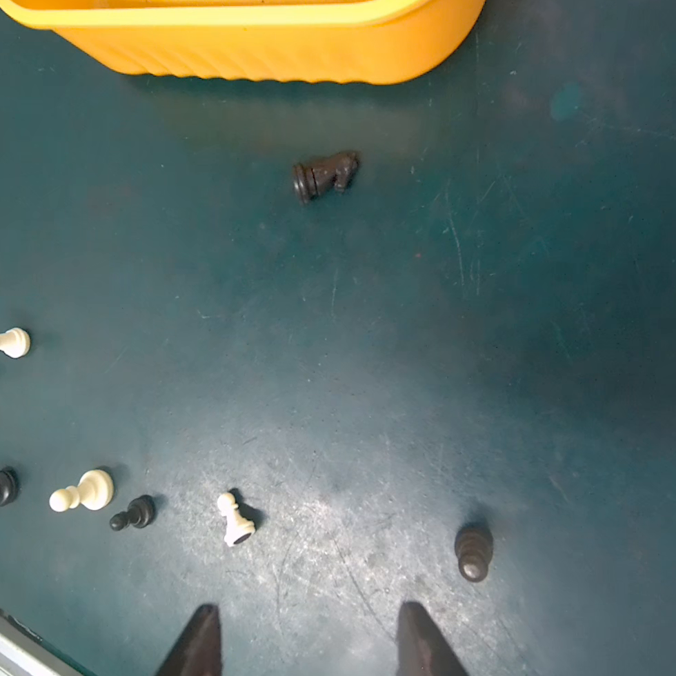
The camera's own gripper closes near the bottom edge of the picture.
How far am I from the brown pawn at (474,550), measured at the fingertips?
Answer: 125 millimeters
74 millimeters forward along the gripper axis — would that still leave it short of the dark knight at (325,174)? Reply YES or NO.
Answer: YES
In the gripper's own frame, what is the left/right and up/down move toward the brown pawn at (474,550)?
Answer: 75 millimeters to the right and 61 millimeters down
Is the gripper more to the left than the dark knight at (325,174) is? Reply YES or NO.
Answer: YES
